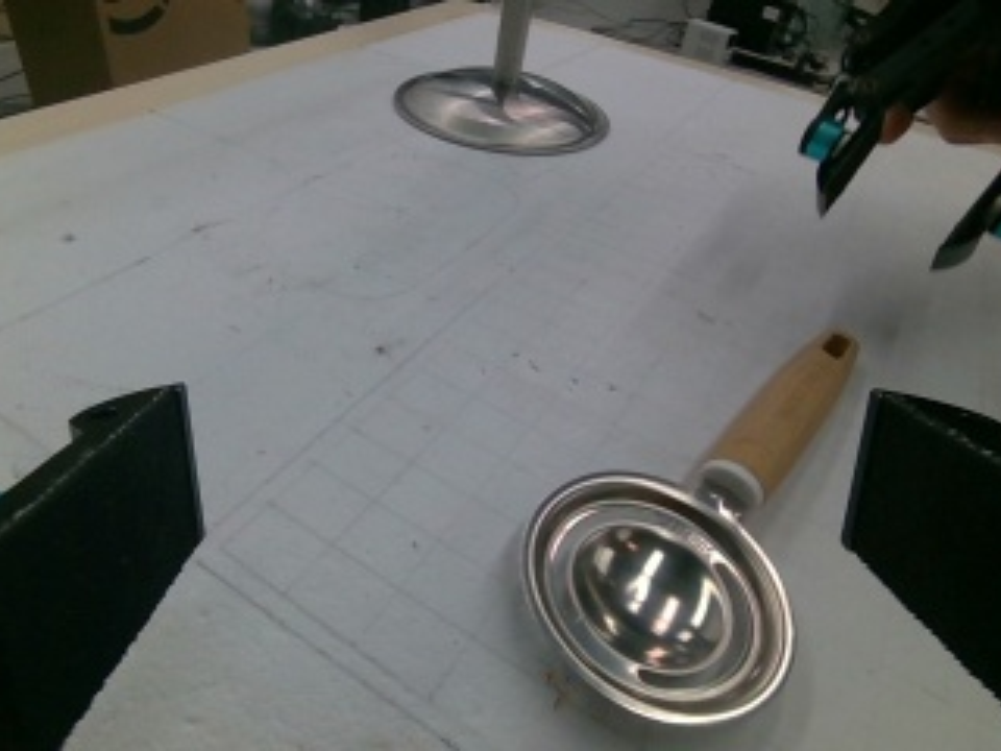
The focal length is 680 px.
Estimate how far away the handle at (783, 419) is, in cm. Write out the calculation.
Actual span ~ 2.2 cm
Edges: (753, 397), (808, 438)
Apparent span = sqrt((808 - 753)**2 + (438 - 397)**2) = 69 px
Depth = focal length * actual span / apparent span = 680 * 2.2 / 69 = 21.7 cm
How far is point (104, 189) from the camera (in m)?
0.330
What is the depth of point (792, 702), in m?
0.172
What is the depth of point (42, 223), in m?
0.301
